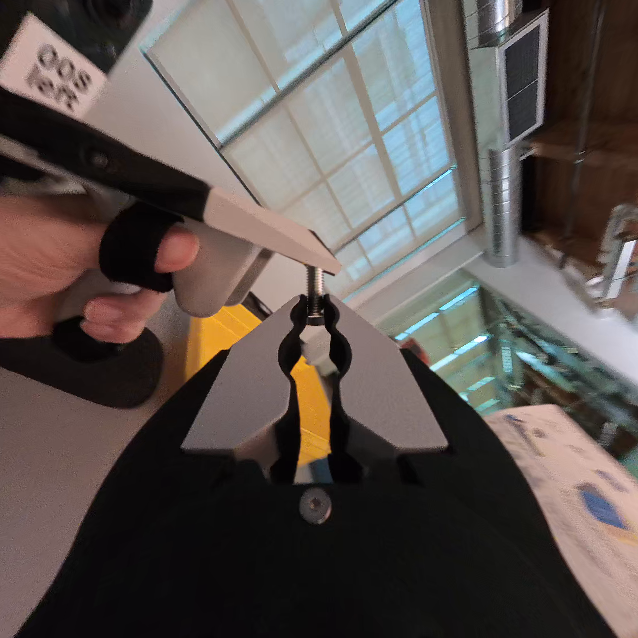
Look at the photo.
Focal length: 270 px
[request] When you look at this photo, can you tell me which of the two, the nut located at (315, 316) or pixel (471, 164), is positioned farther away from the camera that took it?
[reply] pixel (471, 164)
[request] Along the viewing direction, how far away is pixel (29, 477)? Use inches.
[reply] 8.1 in
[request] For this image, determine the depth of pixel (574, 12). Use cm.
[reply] 190.8 cm
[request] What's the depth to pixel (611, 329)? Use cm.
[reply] 234.5 cm
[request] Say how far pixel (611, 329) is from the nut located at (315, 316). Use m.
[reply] 3.391 m
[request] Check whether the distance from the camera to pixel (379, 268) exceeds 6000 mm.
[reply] no
